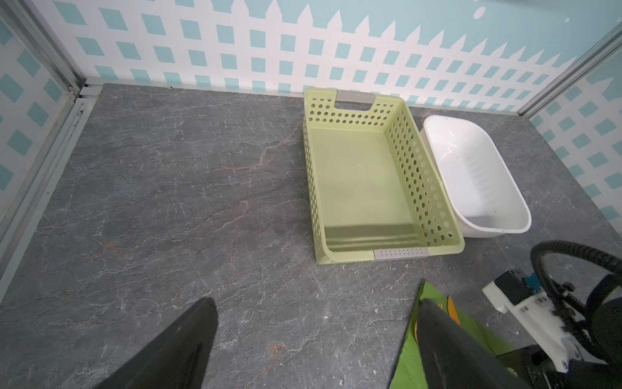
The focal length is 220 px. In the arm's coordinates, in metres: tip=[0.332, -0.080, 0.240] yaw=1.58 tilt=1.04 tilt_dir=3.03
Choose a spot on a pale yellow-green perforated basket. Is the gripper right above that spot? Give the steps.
Pale yellow-green perforated basket: pixel (363, 175)
Going straight down, the gripper lands at: (278, 328)
Offset right in the picture ≈ 0.147 m
Offset up in the picture ≈ 0.240 m
Picture right, in the arm's axes = (cos(yaw), sin(yaw)) = (cos(1.58), sin(1.58)) = (-0.009, 1.000)
Picture up, in the arm's axes = (-sin(yaw), cos(yaw)) = (-1.000, -0.009)
Move = offset right * picture right + offset up * picture up = 0.147 * (-0.009, 1.000) + 0.240 * (-1.000, -0.009) = (-0.241, 0.145) m
Goal = tip + move = (0.332, -0.080) + (-0.241, 0.145) = (0.091, 0.065) m
Length of the move = sqrt((-0.241)^2 + 0.145^2) = 0.281 m
Lined up (within 0.02 m)? 0.281 >= 0.02, so no
